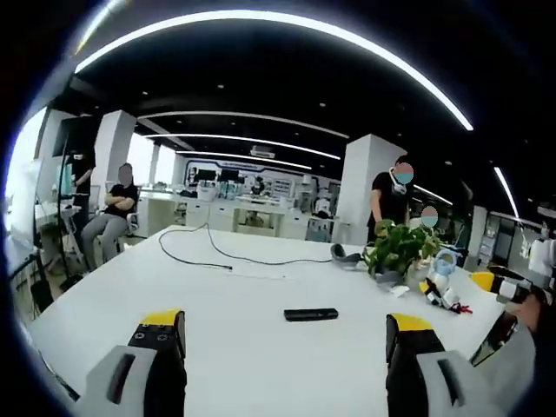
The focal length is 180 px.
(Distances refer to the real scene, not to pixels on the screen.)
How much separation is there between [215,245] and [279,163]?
4028 millimetres

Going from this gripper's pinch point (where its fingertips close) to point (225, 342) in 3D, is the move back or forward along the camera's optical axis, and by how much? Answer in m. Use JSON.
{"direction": "forward", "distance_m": 0.170}

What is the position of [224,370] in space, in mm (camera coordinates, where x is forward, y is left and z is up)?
(225, 107, -255)

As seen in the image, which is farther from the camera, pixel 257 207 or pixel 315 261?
pixel 257 207

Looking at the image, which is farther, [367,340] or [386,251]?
[386,251]

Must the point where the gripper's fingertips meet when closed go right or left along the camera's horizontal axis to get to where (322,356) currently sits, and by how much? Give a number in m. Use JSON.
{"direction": "right", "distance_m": 0.075}

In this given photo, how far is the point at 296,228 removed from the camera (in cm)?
255.3

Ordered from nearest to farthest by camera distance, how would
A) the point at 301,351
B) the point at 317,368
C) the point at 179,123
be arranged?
the point at 317,368 → the point at 301,351 → the point at 179,123

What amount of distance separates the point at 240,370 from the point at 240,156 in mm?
4715

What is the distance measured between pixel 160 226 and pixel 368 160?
3.192 m

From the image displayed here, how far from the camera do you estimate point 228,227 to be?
7.905 ft

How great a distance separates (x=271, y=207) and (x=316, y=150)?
185.5 centimetres

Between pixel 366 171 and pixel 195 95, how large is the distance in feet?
8.614

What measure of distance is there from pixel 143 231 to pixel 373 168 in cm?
332.6

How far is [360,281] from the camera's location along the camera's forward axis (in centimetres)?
68.7

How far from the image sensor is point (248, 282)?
56.7 cm

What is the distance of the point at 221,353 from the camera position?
0.868ft

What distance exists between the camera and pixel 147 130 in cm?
276.4

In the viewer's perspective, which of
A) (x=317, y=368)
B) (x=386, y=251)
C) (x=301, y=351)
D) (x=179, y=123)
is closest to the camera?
(x=317, y=368)

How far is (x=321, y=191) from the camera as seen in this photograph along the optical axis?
4.861 m

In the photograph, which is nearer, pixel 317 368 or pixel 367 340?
pixel 317 368

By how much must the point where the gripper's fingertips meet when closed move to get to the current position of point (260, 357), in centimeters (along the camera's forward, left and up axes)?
(15.0, 4.8, -20.4)

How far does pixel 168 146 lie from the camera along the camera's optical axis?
3792 mm

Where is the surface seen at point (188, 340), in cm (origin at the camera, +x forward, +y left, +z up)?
(26.7, 19.5, -23.5)

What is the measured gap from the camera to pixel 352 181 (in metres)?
2.658

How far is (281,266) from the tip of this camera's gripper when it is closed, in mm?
651

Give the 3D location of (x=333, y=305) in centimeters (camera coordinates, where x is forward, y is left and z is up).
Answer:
(50.0, -13.9, -25.1)
